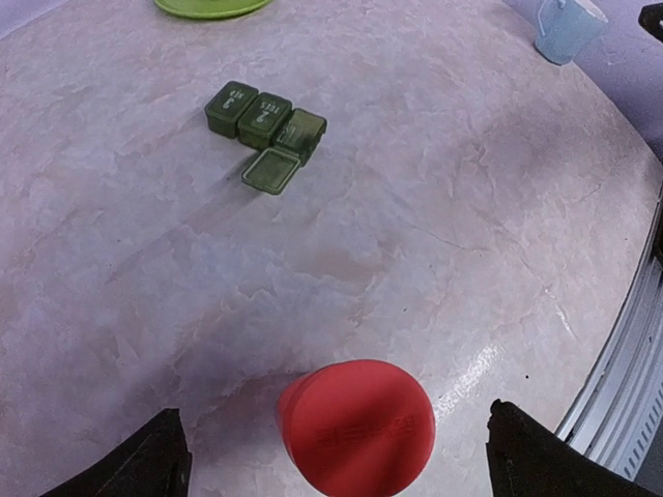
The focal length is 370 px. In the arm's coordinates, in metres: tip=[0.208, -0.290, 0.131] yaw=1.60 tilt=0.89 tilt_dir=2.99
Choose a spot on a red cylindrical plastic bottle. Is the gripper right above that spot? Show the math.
Red cylindrical plastic bottle: pixel (357, 425)
Spot straight below the gripper: (326, 426)
Error right in the picture ≈ 0.010 m
Error up in the picture ≈ 0.000 m
Picture right, in the arm's axes = (cos(yaw), sin(yaw)) = (cos(1.60), sin(1.60)) = (-0.029, 1.000)
Picture up, in the arm's axes = (-sin(yaw), cos(yaw)) = (-1.000, -0.029)
Move = error right × picture right + error up × picture up = 0.010 × (-0.029, 1.000) + 0.000 × (-1.000, -0.029) = (0.000, 0.010) m
New position = tip + move = (0.208, -0.290) + (0.000, 0.010) = (0.208, -0.280) m
Distance to move = √(0.000² + 0.010²) = 0.010 m
Lined up (within 0.02 m)? 0.010 < 0.02, so yes
